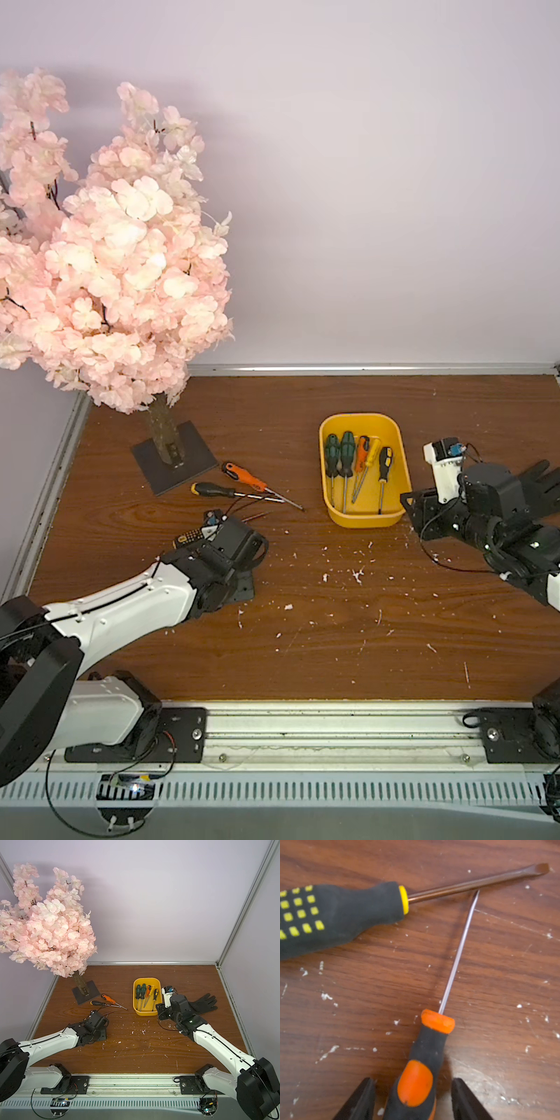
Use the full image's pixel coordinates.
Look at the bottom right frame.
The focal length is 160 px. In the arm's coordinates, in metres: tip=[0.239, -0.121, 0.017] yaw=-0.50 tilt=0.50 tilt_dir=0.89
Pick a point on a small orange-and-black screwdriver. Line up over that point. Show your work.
Small orange-and-black screwdriver: at (428, 1048)
Spot straight below the gripper: (411, 1080)
Error right in the image ≈ 0.009 m
Error up in the image ≈ 0.022 m
Image right, in the arm's axes = (cos(yaw), sin(yaw)) = (cos(-0.50), sin(-0.50)) = (0.878, -0.479)
Image up, in the arm's axes = (-sin(yaw), cos(yaw)) = (0.479, 0.878)
Move = error right × image right + error up × image up = 0.009 × (0.878, -0.479) + 0.022 × (0.479, 0.878) = (0.018, 0.015) m
Goal = tip + move = (0.239, -0.121) + (0.018, 0.015) = (0.257, -0.106) m
Length of the move = √(0.018² + 0.015²) = 0.023 m
Lined up to begin with (within 0.02 m)? 0.023 ≥ 0.02, so no
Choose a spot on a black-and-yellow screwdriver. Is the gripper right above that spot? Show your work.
Black-and-yellow screwdriver: at (296, 920)
Spot straight below the gripper: (411, 1080)
Error right in the image ≈ -0.053 m
Error up in the image ≈ 0.080 m
Image right, in the arm's axes = (cos(yaw), sin(yaw)) = (cos(-0.50), sin(-0.50)) = (0.878, -0.479)
Image up, in the arm's axes = (-sin(yaw), cos(yaw)) = (0.479, 0.878)
Move = error right × image right + error up × image up = -0.053 × (0.878, -0.479) + 0.080 × (0.479, 0.878) = (-0.008, 0.096) m
Goal = tip + move = (0.239, -0.121) + (-0.008, 0.096) = (0.231, -0.025) m
Length of the move = √((-0.008)² + 0.096²) = 0.096 m
Lined up (within 0.02 m)? 0.096 ≥ 0.02, so no
